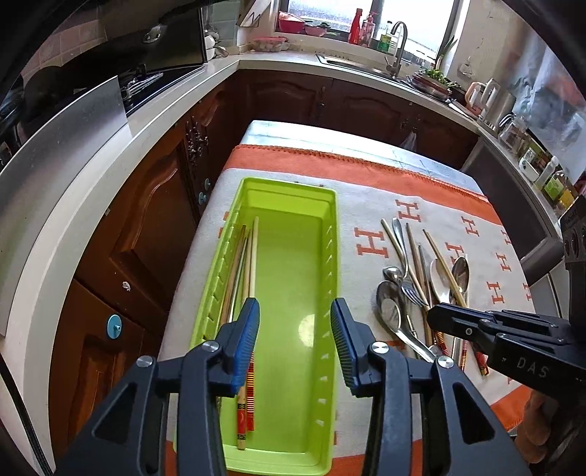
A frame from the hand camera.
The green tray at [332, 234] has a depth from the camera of 24.4cm.
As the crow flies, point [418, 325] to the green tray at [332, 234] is 15.4cm.
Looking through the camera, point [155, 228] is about 36.4cm away.
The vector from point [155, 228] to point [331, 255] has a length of 32.8cm.
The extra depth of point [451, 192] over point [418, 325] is 18.0cm.
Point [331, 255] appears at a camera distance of 23.1cm.
